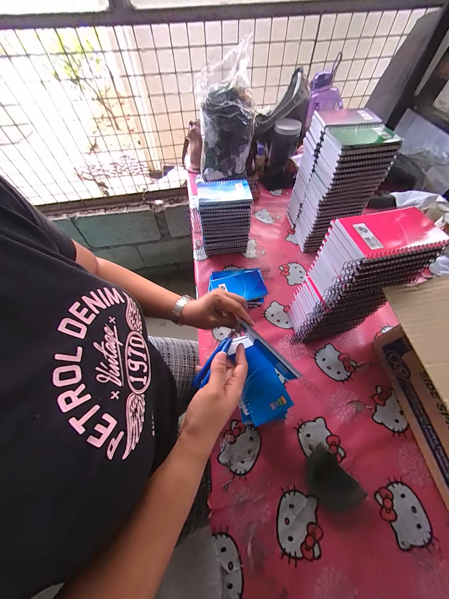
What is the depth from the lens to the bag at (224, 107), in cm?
68.1
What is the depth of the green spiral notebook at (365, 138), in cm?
44.4
